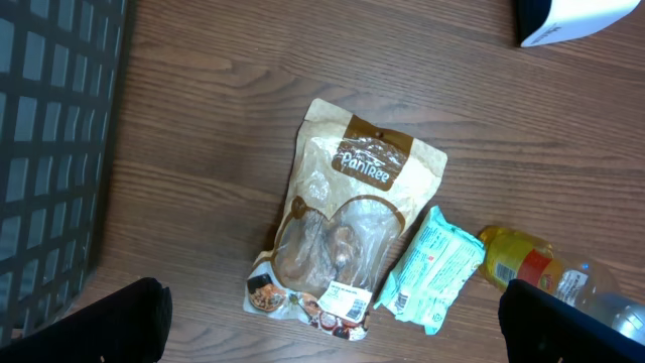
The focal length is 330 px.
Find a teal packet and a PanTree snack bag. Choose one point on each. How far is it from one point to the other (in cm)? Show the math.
Teal packet: pixel (441, 258), depth ≈ 33.6 cm
PanTree snack bag: pixel (368, 171), depth ≈ 33.2 cm
Gap across the image ≈ 11.7 cm
Depth gap = 33.6 − 33.2 = 0.4 cm
Distance = √(gap across the image² + depth gap²) = √(11.7² + 0.4²) = 11.7 cm
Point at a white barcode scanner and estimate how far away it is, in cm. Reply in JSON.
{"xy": [554, 20], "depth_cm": 29.3}
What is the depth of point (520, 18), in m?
0.341
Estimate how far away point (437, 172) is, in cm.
34.2
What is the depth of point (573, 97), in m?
0.359
